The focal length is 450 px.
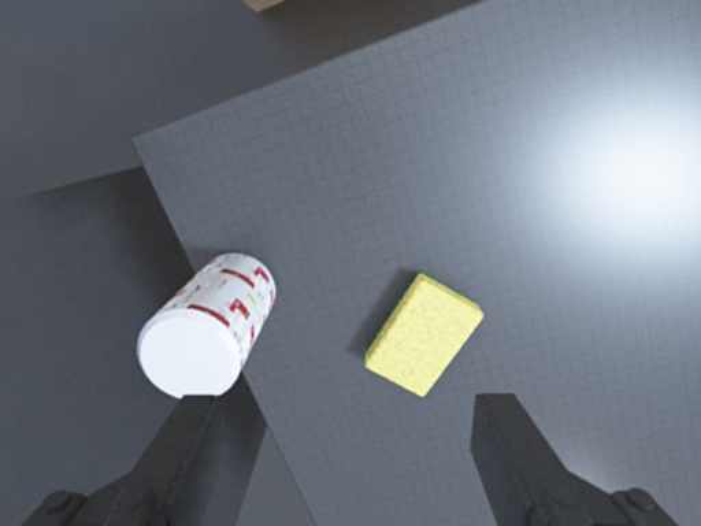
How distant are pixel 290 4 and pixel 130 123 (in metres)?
0.547

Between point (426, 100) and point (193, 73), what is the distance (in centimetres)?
106.9

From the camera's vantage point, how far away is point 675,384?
416mm

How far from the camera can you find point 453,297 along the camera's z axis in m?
0.370

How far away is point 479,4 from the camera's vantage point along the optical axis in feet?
1.062

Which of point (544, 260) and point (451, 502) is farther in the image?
point (451, 502)

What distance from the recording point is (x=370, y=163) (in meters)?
0.362

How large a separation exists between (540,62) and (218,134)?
0.820 feet

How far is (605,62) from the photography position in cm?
33.3

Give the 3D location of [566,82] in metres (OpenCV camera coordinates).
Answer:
(0.161, -0.134, 0.338)

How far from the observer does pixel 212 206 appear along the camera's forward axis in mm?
379

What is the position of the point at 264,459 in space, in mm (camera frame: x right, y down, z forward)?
(-307, 705, 1628)

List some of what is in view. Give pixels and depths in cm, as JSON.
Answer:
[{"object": "sponge", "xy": [422, 333], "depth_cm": 38.0}, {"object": "can", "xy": [207, 328], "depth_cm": 27.8}]

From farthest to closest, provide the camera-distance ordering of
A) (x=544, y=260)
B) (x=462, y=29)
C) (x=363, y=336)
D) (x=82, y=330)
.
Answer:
(x=82, y=330)
(x=363, y=336)
(x=544, y=260)
(x=462, y=29)

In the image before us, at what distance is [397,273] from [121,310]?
62.1 centimetres

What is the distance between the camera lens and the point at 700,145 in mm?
349

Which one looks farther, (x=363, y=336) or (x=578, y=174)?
(x=363, y=336)

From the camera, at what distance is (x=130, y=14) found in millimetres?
1180
